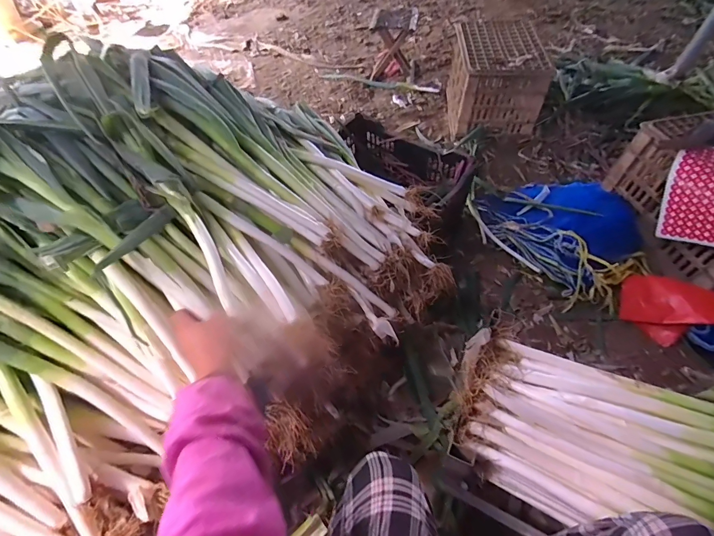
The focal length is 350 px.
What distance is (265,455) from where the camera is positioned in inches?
16.38

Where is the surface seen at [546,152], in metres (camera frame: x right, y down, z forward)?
(0.786, -0.478, 1.470)

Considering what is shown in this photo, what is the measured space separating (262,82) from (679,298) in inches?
81.68

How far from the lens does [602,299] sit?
1.03 m

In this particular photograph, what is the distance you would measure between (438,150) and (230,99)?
36.47 inches

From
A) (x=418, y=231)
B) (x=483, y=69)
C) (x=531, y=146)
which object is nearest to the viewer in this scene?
(x=418, y=231)

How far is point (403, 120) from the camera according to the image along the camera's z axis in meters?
1.69

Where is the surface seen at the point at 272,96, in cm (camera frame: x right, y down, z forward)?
(-44.1, -89.8, 186.2)

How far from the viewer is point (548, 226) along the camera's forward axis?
112.5 cm

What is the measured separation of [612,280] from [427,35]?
191.8cm

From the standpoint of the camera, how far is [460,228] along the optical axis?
1215mm

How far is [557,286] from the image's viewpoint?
1086mm

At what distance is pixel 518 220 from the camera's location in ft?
3.98

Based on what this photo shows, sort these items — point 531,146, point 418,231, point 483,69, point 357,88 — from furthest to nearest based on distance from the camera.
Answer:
point 357,88 → point 531,146 → point 483,69 → point 418,231

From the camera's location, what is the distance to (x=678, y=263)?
43.71 inches

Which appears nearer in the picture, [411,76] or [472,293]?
[472,293]

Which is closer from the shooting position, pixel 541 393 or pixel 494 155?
pixel 541 393

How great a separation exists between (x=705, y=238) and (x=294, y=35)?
2340mm

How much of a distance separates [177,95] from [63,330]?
487 millimetres

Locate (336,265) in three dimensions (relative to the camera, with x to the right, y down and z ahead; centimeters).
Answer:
(-4.4, -0.4, 77.0)

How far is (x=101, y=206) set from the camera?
0.59 meters

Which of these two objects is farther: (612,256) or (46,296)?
(612,256)

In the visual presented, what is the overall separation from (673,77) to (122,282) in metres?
2.54
